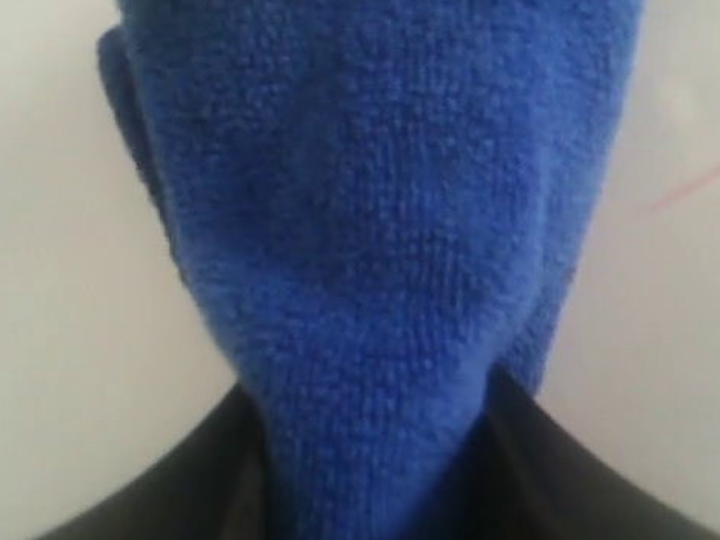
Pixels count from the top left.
how far between the spot at 390,76 and the cloth @ 379,180 -> 12 millimeters
How far does the camera sit from the spot at 137,213? -> 161 millimeters
How much further from the lens than the spot at 390,76 is the spot at 650,54? -> 38 millimeters
Depth estimate for the cloth @ 379,180, please. -> 88 millimeters
the spot at 280,88 or the spot at 565,385 nearer to camera -> the spot at 280,88
